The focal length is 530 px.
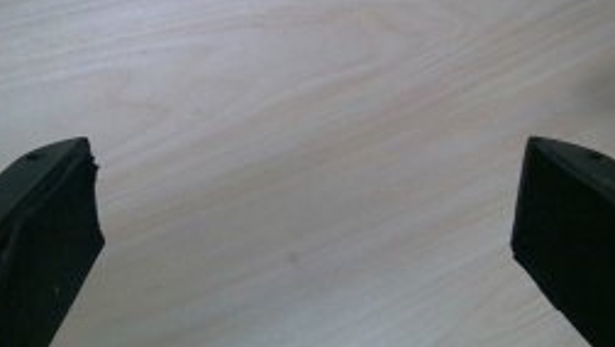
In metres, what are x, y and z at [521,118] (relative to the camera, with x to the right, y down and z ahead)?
(0.124, -0.033, 0.322)

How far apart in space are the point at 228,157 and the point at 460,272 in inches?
5.83

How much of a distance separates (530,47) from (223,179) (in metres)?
0.203

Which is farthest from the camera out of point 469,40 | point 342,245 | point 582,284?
point 469,40

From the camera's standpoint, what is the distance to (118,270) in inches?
9.06

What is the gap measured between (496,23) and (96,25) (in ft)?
0.729

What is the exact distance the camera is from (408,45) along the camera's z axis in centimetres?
28.8

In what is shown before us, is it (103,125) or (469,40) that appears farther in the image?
(469,40)

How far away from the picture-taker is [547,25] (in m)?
0.328

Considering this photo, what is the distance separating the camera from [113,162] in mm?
227

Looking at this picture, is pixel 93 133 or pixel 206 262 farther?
pixel 206 262

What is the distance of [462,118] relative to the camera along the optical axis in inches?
11.99

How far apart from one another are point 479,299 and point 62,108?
0.243m

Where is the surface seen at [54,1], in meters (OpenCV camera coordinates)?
(-0.109, -0.074, 0.214)

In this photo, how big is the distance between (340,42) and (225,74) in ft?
0.209

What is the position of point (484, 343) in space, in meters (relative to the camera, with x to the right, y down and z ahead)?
(0.098, 0.095, 0.316)

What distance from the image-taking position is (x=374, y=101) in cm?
28.0

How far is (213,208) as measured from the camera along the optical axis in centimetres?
24.7

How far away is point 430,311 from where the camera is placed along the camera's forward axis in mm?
300

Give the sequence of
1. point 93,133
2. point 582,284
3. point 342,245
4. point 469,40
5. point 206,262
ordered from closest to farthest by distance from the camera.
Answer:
point 582,284 < point 93,133 < point 206,262 < point 342,245 < point 469,40

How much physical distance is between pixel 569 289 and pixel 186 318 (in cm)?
18.8

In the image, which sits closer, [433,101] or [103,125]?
[103,125]

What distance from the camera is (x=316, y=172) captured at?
268 millimetres
